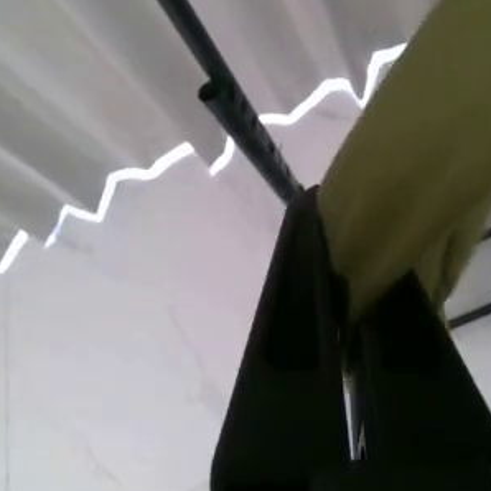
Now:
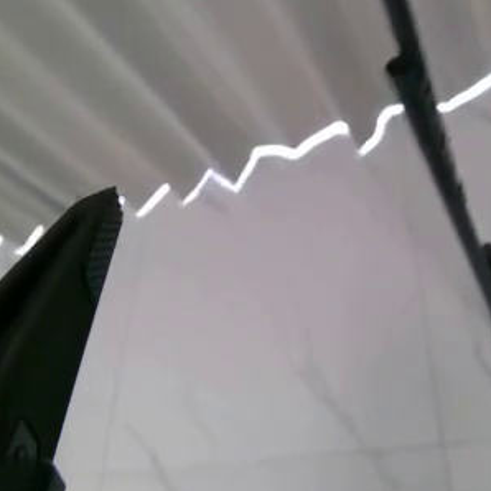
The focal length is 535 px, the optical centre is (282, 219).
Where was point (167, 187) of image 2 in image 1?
[23, 233]
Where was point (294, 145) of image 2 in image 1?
[147, 166]
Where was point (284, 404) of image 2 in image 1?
[186, 430]
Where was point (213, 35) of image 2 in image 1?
[39, 72]
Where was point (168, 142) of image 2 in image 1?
[14, 189]
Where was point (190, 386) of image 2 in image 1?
[86, 437]
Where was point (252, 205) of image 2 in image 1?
[118, 236]
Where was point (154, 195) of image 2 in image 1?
[10, 245]
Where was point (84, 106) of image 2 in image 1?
out of view
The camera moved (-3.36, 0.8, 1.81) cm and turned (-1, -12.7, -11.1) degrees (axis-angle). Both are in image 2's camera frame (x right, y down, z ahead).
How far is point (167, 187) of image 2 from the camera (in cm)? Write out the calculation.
Same point in image 1: (23, 233)
Lens distortion: small
With the camera's turn undone = (23, 233) rotated by (1, 12.7, 11.1) degrees = (159, 188)
Shift in x = 159 − 167 = -8 px, too small to triangulate
Depth by eye ≈ 161.8 cm
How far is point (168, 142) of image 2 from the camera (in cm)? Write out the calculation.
Same point in image 1: (14, 189)
Lens distortion: small
With the camera's turn undone = (14, 189) rotated by (1, 12.7, 11.1) degrees = (159, 146)
Shift in x = 159 − 168 = -9 px, too small to triangulate
Depth by eye ≈ 145.2 cm
